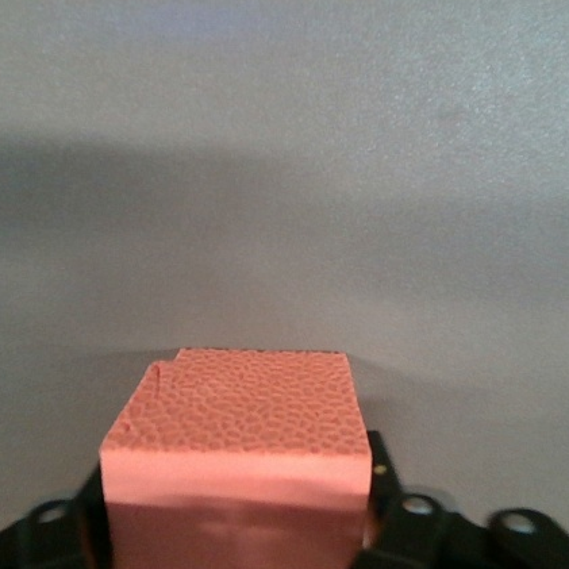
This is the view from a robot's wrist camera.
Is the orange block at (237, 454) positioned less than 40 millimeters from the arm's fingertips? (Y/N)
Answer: N.
